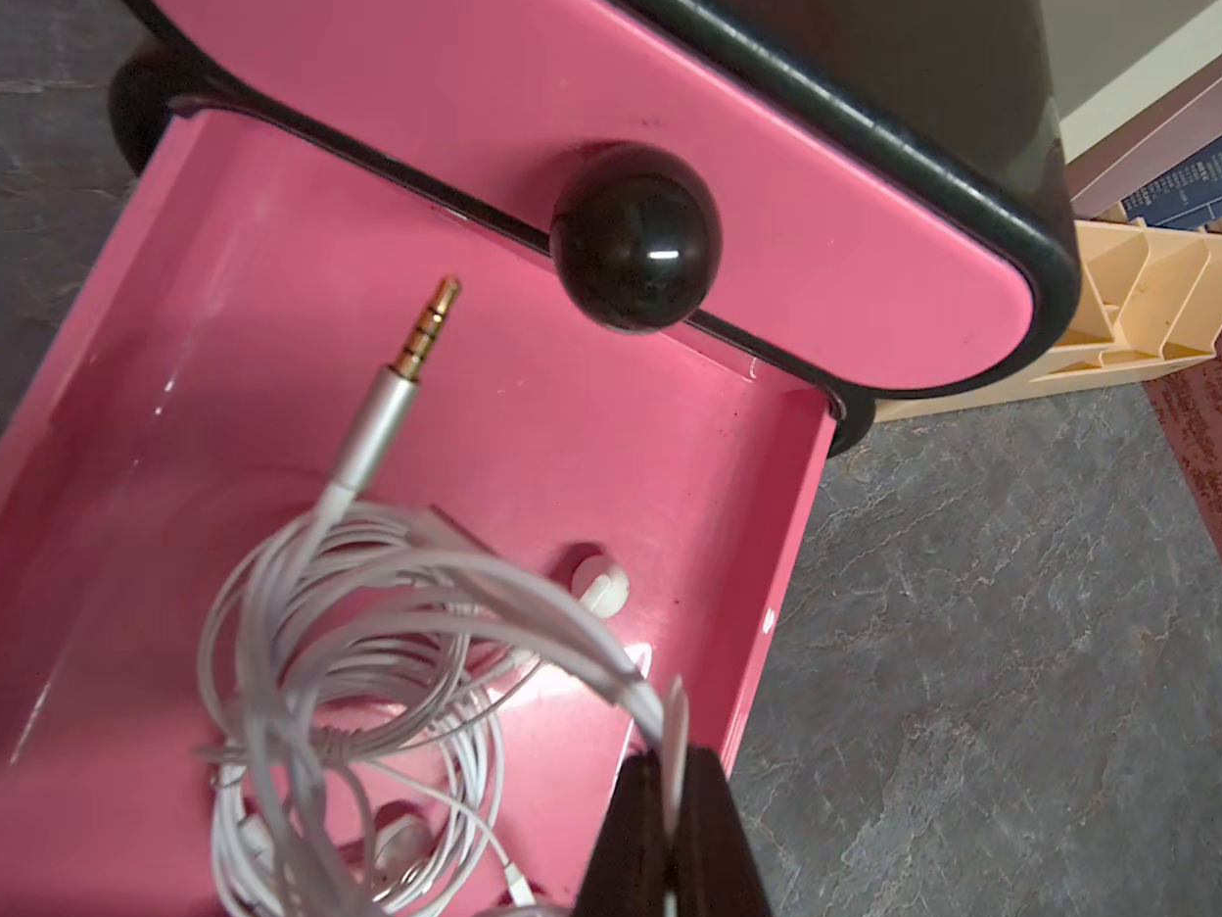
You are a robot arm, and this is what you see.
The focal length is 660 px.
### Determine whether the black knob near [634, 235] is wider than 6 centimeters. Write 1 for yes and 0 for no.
0

